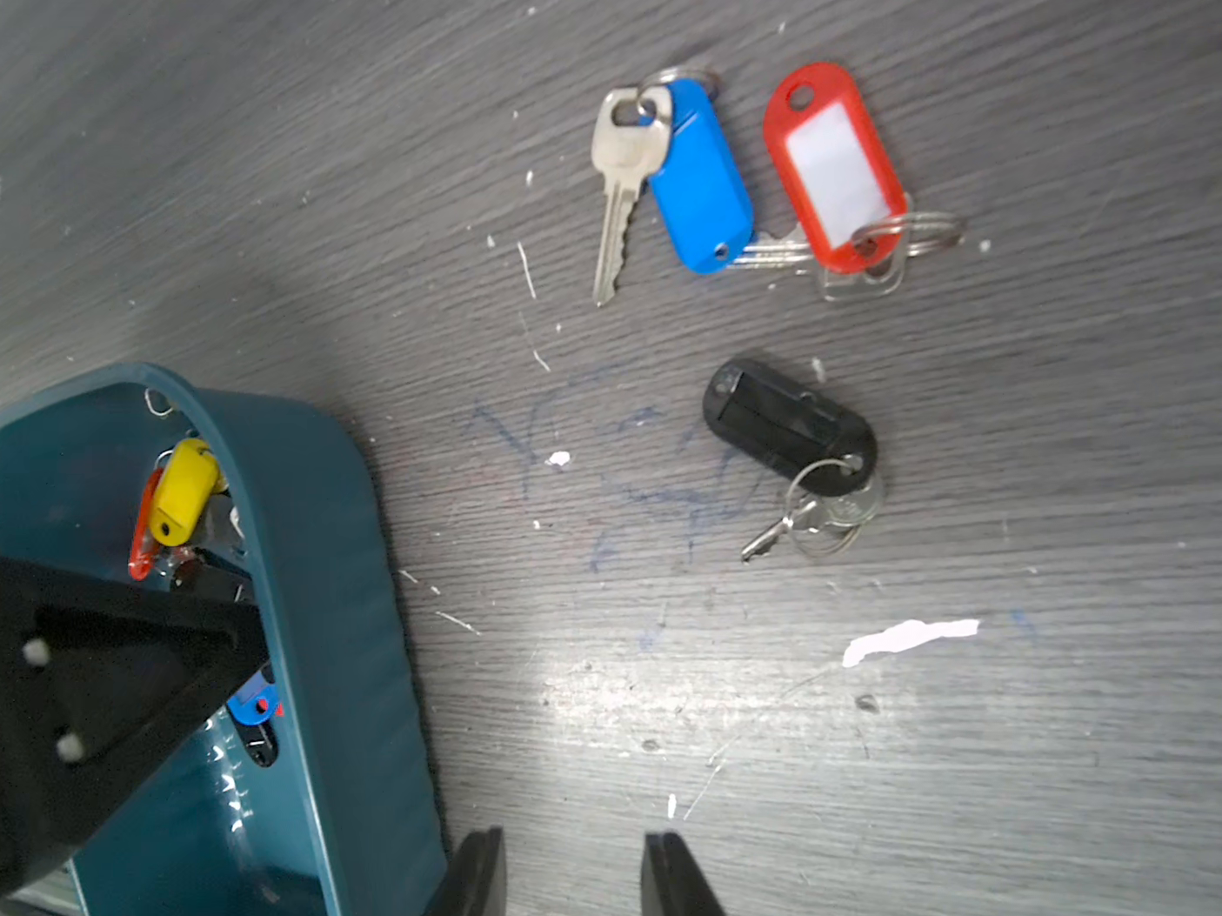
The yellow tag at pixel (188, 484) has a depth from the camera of 246 mm.
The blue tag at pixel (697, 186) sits 156 mm from the camera.
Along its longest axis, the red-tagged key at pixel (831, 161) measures 49 mm.
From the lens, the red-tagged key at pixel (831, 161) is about 142 mm away.
